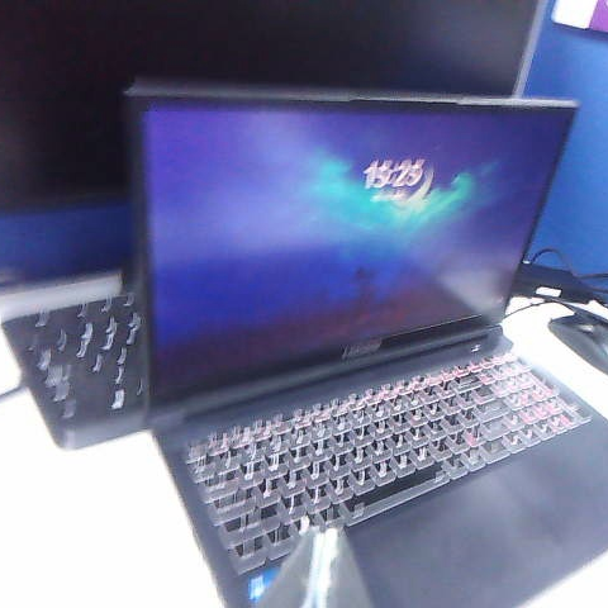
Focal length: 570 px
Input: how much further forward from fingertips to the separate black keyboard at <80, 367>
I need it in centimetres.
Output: 29.9
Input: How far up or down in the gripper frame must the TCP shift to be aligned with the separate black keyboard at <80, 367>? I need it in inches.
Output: down 7.0
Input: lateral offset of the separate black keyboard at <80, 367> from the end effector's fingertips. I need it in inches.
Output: left 8.8
